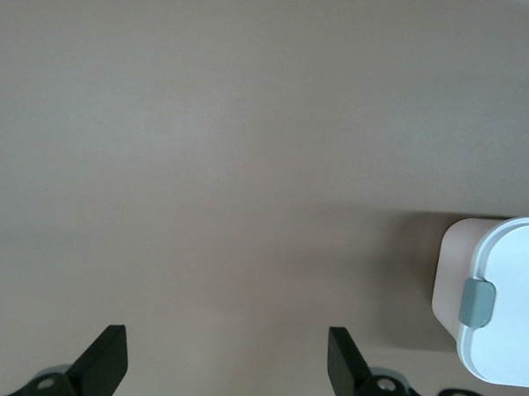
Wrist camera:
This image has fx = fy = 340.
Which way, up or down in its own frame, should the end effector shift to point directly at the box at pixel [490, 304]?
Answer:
down
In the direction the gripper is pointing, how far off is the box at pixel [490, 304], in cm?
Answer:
27.8 centimetres
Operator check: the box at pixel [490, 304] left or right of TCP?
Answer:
right
